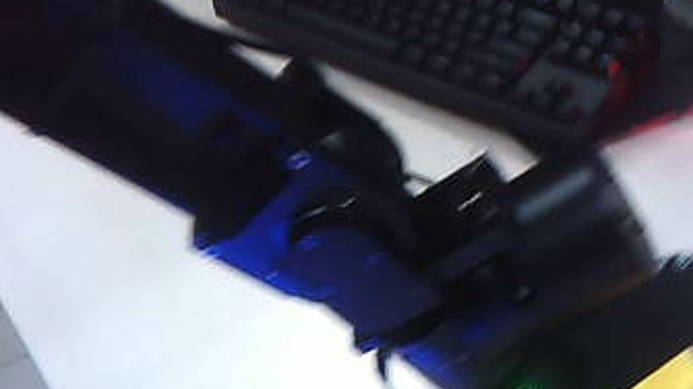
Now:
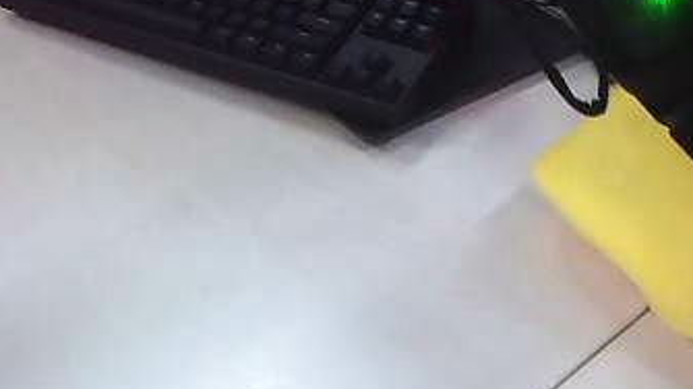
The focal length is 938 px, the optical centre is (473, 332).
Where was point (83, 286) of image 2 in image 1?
hidden
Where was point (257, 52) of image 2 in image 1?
[447, 72]
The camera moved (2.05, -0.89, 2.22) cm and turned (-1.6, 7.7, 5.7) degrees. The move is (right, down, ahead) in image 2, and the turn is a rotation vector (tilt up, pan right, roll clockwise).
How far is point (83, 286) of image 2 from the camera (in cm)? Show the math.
In image 1: hidden, so can't triangulate
Estimated depth: about 58.4 cm
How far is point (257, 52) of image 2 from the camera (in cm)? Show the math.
In image 1: (447, 72)
Lens distortion: small
Corrected for the turn = (447, 72) rotated by (1.6, -7.7, -5.7) degrees = (291, 50)
Disparity in x = 291 - 257 = 34 px
Pixels from centre = 291 - 473 = -182 px
Depth = (focal length * move right - pixels from centre * move ahead) / disparity = (938 * 2.05 - (-182) * 2.22) / 34 = (1922.9 - (-404.04)) / 34 = 2326.94 / 34 = 68.4 cm
